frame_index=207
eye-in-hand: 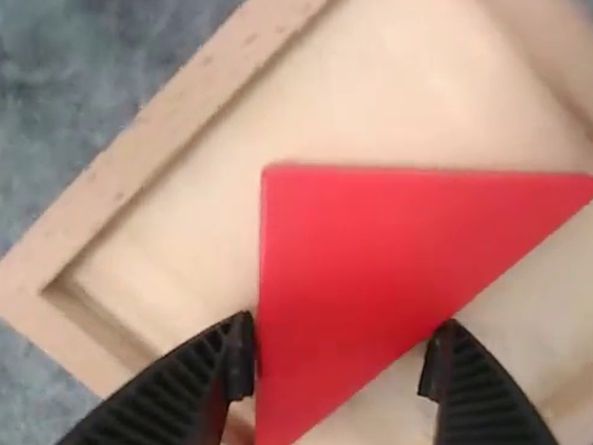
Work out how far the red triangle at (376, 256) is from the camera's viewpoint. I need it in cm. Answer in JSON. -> {"answer_cm": 12.0}
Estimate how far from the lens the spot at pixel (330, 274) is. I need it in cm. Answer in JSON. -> {"answer_cm": 12.0}
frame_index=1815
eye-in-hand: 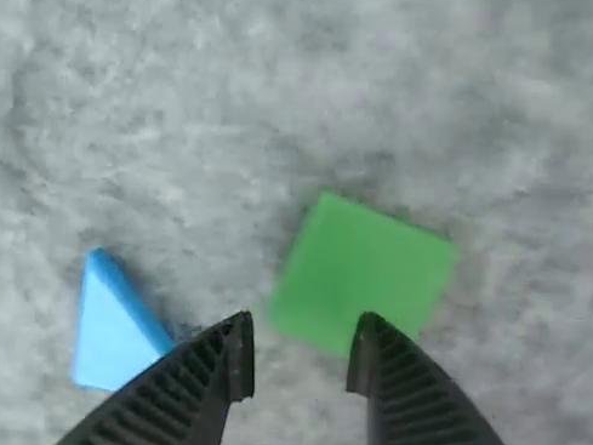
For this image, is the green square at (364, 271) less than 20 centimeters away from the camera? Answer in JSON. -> {"answer": true}
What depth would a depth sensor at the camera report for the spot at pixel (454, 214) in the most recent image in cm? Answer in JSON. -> {"answer_cm": 13.7}
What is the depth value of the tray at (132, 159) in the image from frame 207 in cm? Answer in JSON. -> {"answer_cm": 11.7}
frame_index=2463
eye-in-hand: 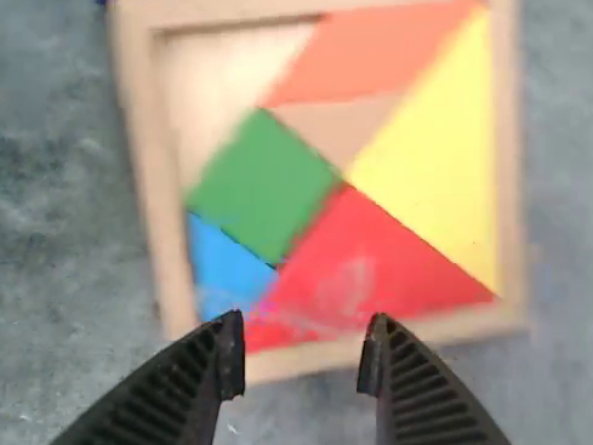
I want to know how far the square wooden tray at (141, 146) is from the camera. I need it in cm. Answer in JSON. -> {"answer_cm": 17.1}
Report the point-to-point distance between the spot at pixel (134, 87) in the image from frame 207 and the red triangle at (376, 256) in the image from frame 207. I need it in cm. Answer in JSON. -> {"answer_cm": 6.3}
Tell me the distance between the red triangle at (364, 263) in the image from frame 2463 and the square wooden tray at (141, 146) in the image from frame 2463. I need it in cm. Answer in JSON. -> {"answer_cm": 8.2}
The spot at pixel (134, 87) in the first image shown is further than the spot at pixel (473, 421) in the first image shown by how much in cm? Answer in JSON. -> {"answer_cm": 2.4}
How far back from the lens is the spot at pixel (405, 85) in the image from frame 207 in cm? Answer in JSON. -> {"answer_cm": 12.1}
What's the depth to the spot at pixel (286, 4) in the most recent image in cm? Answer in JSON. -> {"answer_cm": 17.3}
